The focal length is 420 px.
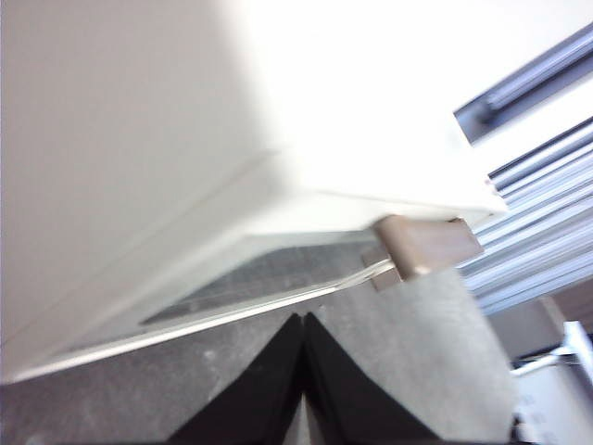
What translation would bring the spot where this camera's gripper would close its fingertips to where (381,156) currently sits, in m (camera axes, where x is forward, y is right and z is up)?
(0.021, 0.026, 0.053)

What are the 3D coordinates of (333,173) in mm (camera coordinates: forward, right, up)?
(107, 8, 13)

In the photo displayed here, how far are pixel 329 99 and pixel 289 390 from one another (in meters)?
0.081

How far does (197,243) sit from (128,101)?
0.157 ft

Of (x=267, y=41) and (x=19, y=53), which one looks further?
(x=19, y=53)

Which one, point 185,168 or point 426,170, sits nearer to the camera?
point 185,168

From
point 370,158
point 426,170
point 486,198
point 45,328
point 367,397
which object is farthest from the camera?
point 486,198

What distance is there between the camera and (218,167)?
0.105 m

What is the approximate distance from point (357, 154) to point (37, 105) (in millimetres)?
116

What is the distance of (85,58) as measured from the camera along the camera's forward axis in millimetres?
134

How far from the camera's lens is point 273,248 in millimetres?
148

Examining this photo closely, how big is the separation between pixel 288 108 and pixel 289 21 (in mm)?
39

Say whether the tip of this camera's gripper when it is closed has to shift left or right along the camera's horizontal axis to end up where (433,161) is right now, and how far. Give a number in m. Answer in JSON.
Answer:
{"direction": "right", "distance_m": 0.063}

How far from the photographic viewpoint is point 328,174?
105 millimetres

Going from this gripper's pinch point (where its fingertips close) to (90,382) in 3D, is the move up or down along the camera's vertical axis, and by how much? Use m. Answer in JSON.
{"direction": "down", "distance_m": 0.060}

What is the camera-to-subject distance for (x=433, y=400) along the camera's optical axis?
0.555m

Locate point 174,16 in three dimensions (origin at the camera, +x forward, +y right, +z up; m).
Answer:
(0.113, -0.034, 0.055)

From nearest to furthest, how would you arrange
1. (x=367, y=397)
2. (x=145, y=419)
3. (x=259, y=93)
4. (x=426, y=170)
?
(x=367, y=397)
(x=259, y=93)
(x=426, y=170)
(x=145, y=419)

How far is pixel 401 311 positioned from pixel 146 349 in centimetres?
42.5

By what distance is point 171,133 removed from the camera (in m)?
0.114

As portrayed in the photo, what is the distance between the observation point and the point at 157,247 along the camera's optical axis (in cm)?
12.0

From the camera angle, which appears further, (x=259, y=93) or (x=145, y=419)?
(x=145, y=419)

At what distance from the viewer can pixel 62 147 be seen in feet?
0.470

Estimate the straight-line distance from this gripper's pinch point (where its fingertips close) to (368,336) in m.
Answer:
0.406

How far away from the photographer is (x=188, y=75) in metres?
0.110

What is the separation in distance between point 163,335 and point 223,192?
0.180 meters

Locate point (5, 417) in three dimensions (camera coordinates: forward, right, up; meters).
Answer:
(0.199, -0.142, -0.093)
